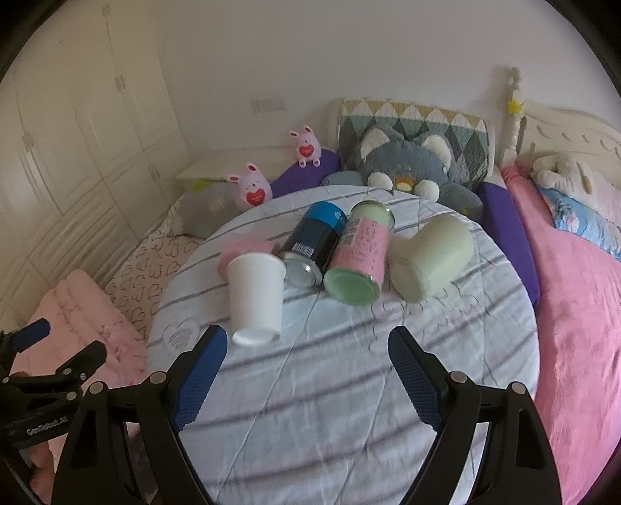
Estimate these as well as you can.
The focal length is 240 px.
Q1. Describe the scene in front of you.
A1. You are looking at a round surface with a pale, striped cover, holding a few drink containers and some small items. Around it is a bedroom with pink bedding, plush toys and white cabinets along the left wall. Parts of a black gripper reach in from the bottom and left of the view.

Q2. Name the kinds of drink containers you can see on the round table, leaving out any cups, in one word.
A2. Cans

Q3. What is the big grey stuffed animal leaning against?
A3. A patterned cushion

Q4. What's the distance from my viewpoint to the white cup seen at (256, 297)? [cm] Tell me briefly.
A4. 23.7 cm, roughly.

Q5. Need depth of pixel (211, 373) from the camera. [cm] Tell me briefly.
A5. 9.1 cm.

